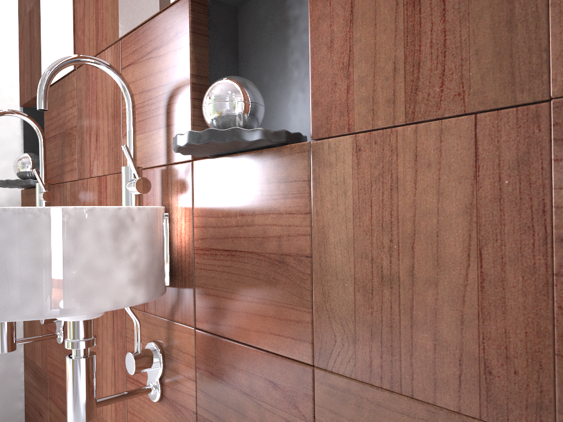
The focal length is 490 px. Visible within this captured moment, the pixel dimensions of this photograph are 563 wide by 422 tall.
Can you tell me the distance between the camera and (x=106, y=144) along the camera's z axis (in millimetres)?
1233

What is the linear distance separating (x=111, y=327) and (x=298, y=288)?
0.71 metres

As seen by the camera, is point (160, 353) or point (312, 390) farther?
point (160, 353)

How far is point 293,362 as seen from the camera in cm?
72

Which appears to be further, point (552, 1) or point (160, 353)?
point (160, 353)

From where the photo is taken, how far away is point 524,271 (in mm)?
467

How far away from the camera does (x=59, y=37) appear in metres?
1.49

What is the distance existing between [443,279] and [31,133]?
1826 mm

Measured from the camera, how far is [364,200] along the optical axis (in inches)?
24.1

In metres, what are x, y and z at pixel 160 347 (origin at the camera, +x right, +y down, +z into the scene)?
(-0.25, 0.29, 1.02)

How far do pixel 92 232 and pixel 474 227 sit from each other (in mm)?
552

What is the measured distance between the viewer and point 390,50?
1.91 ft

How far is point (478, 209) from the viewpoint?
0.50 meters

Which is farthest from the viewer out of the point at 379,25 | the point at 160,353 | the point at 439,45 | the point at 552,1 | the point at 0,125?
the point at 0,125

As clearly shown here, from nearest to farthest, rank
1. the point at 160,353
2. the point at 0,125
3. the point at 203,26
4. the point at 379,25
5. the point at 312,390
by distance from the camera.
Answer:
1. the point at 379,25
2. the point at 312,390
3. the point at 203,26
4. the point at 160,353
5. the point at 0,125

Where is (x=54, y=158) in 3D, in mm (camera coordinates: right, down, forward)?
(-723, -167, 1555)

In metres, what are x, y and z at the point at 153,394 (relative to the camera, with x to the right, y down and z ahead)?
(-0.27, 0.39, 1.03)

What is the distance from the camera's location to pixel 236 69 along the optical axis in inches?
39.4

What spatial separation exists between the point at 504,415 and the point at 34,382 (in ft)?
5.74

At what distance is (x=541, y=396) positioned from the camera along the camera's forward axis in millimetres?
457

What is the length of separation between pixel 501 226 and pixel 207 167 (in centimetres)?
54

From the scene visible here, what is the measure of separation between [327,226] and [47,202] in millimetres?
1124

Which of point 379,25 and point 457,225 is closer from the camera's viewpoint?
point 457,225
